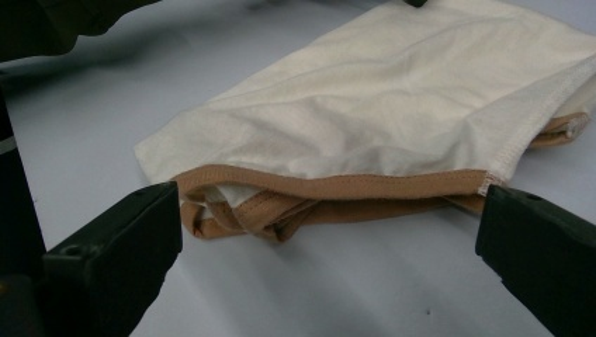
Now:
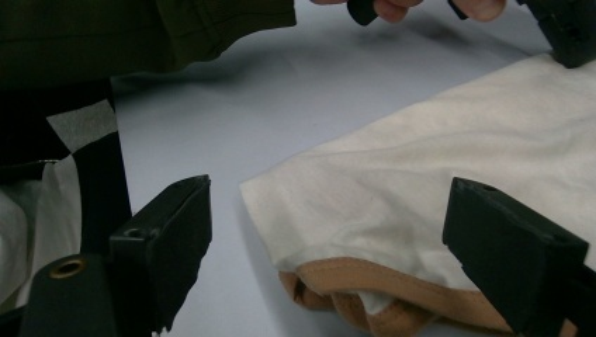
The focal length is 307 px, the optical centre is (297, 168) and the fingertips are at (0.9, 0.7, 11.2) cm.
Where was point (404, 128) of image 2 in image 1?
[280, 73]
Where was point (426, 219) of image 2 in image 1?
[291, 135]
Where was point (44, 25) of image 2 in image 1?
out of view
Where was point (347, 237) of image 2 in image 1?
[219, 158]
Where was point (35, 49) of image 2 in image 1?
out of view
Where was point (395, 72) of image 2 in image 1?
[279, 32]
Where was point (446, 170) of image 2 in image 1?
[312, 97]
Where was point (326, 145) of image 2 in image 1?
[213, 98]
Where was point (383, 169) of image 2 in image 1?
[257, 104]
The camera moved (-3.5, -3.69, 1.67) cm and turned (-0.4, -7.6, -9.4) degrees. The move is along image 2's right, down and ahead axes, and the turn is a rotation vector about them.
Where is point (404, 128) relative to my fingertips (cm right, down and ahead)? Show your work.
Match in image 1: (280, 73)
Lens distortion: small
Without the rotation = (280, 73) rotated by (0.4, 7.6, 9.4) degrees = (337, 72)
Disparity in x = 337 - 404 = -67 px
Pixels from centre = 337 - 297 = 40 px
Depth = (focal length * move right - pixels from centre * move ahead) / disparity = (307 * (-3.5) - 40 * 1.67) / (-67) = (-1074.5 - 66.8) / (-67) = -1141.3 / (-67) = 17.0 cm
Right of the camera = (x - centre x) * depth / focal length = (404 - 297) * 17.0 / 307 = 5.9 cm
Down from the camera = (y - centre y) * depth / focal length = (128 - 168) * 17.0 / 307 = -2.2 cm
Offset = (right, down, depth) - fingertips = (5.9, -2.2, 17.0) - (0.9, 0.7, 11.2) = (5.0, -2.9, 5.8) cm
Between the fingers? no
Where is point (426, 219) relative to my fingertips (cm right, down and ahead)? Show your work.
Match in image 1: (291, 135)
Lens distortion: small
Without the rotation = (291, 135) rotated by (0.4, 7.6, 9.4) degrees = (337, 135)
Disparity in x = 337 - 426 = -89 px
Pixels from centre = 337 - 297 = 40 px
Depth = (focal length * move right - pixels from centre * move ahead) / disparity = (307 * (-3.5) - 40 * 1.67) / (-89) = (-1074.5 - 66.8) / (-89) = -1141.3 / (-89) = 12.8 cm
Right of the camera = (x - centre x) * depth / focal length = (426 - 297) * 12.8 / 307 = 5.4 cm
Down from the camera = (y - centre y) * depth / focal length = (219 - 168) * 12.8 / 307 = 2.1 cm
Offset = (right, down, depth) - fingertips = (5.4, 2.1, 12.8) - (0.9, 0.7, 11.2) = (4.5, 1.4, 1.6) cm
Between the fingers? no
